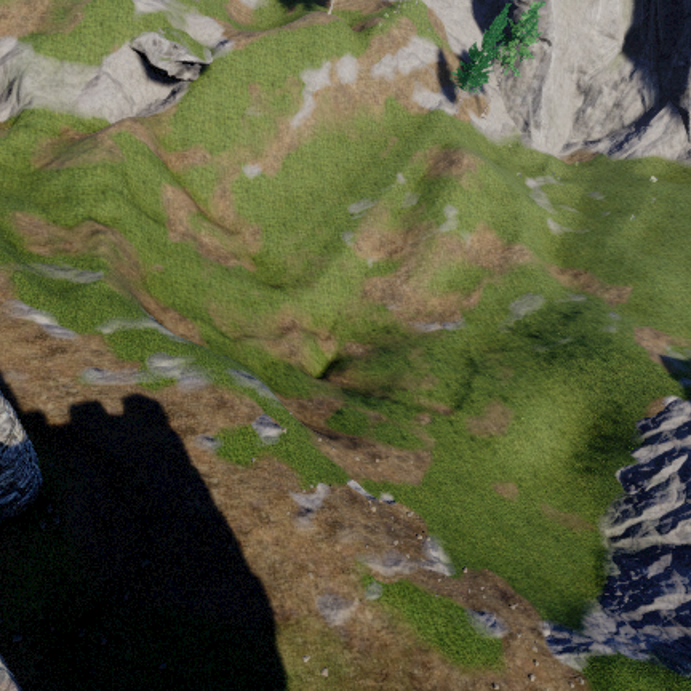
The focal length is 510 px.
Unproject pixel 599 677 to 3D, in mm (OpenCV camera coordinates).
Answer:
(10275, 13637, 21039)

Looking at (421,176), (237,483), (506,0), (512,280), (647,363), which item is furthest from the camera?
(506,0)

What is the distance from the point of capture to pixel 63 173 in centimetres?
4005

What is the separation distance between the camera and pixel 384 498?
27.6 m

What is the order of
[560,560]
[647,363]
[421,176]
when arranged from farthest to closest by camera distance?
[421,176] → [647,363] → [560,560]

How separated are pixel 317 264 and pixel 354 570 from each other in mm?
32879

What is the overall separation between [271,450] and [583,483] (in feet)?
75.4

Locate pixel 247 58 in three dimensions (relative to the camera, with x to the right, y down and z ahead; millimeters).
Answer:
(-10571, -29736, 55402)

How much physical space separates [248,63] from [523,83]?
116 ft

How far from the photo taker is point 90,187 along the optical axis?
39.5m

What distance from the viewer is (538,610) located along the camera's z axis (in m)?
24.5

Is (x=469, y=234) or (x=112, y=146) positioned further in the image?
(x=469, y=234)

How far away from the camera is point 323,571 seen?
66.9ft

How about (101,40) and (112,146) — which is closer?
(112,146)

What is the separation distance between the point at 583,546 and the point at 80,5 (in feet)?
207

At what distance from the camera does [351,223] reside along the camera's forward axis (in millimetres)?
52526

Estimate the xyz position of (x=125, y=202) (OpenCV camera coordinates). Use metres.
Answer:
(-17.64, -11.28, 40.23)

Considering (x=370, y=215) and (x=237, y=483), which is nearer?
(x=237, y=483)

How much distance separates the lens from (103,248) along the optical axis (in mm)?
34587

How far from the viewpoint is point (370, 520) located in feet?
80.6

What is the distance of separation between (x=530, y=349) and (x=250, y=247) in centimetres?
2673

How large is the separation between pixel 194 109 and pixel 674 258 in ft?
165

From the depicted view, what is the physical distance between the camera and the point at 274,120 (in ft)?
180
